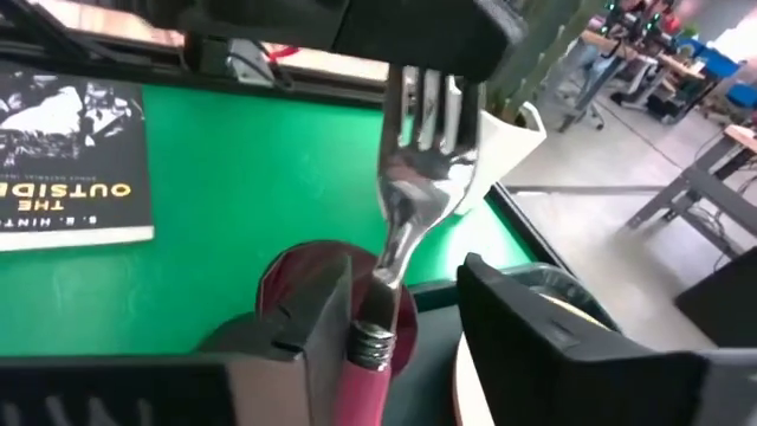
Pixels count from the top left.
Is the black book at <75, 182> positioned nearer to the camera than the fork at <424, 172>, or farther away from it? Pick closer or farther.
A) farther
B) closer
A) farther
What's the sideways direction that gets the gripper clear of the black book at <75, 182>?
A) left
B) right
B) right
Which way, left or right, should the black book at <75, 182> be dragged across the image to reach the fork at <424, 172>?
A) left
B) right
B) right
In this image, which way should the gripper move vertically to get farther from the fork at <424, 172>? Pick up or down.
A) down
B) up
A) down
